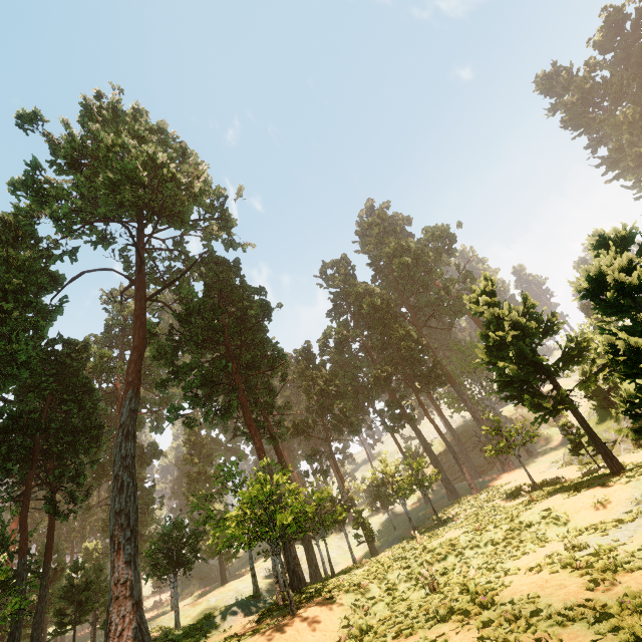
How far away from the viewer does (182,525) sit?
88.0ft

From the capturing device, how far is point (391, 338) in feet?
139

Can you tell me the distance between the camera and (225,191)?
3195 cm

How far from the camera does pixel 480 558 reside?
12727mm

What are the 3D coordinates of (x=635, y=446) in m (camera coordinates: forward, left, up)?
(22.89, -22.43, -8.98)

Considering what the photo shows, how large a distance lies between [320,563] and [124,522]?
28.3 m

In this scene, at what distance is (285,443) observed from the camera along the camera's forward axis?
55.0 metres

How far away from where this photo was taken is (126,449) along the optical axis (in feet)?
66.3

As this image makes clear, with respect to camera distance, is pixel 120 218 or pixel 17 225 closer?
pixel 120 218

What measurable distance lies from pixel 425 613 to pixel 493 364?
12018mm

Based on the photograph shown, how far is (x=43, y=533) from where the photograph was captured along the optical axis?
2089 inches

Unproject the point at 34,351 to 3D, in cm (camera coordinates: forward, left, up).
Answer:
(2800, 2498, -267)

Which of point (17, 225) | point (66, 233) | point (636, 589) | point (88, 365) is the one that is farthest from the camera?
point (88, 365)

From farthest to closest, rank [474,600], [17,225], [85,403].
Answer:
[17,225], [85,403], [474,600]

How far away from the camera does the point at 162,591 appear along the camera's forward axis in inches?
2613

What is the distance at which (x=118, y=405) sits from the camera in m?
39.2

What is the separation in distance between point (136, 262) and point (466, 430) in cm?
5477

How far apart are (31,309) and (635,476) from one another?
39.3 m

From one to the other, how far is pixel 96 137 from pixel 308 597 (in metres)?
37.9

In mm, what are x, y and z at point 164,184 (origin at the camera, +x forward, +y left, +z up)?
(25453, 12448, 10857)

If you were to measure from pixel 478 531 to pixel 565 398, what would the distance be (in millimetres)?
7070

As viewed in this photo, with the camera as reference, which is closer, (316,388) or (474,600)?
(474,600)

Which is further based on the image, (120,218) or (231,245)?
(231,245)
